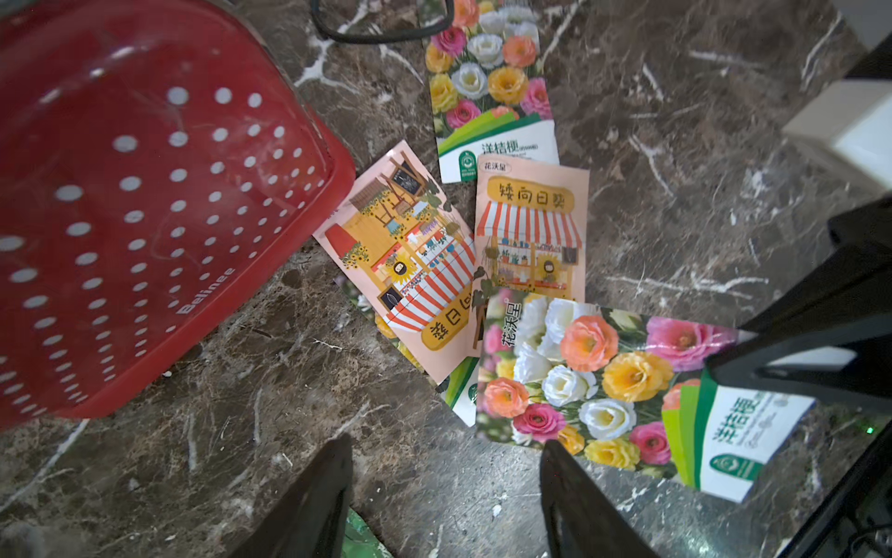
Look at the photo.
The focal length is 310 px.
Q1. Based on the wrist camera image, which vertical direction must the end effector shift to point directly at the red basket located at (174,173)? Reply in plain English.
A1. To line up on the red basket, the camera view shows the gripper should go up.

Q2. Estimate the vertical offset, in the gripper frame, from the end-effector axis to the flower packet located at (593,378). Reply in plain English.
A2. The TCP, moving up or down in the gripper frame to center on the flower packet located at (593,378), needs to go 44 millimeters down.

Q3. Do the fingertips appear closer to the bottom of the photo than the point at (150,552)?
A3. No.

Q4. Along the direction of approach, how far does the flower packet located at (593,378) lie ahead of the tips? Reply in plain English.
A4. Only counting the approach direction, the flower packet located at (593,378) is forward of the fingertip plane by 77 millimeters.

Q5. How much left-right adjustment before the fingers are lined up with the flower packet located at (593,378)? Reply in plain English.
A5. Measured sideways from the fingers, the position of the flower packet located at (593,378) is 89 millimeters right.

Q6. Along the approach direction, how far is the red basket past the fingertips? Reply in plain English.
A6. Counting only the direction the gripper points, the red basket is ahead of the jaw tips by 76 millimeters.

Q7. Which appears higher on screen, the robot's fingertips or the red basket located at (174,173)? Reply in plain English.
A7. In the photo, the red basket located at (174,173) appears higher than the robot's fingertips.

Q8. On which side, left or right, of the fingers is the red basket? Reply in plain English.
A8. With the gripper as reference, the red basket sits to the left.

